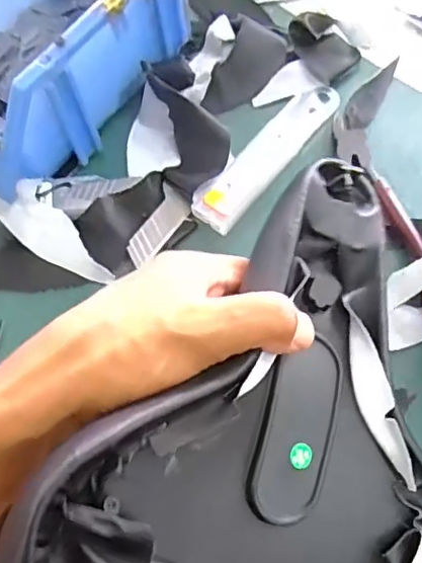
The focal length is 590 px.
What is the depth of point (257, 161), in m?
0.36
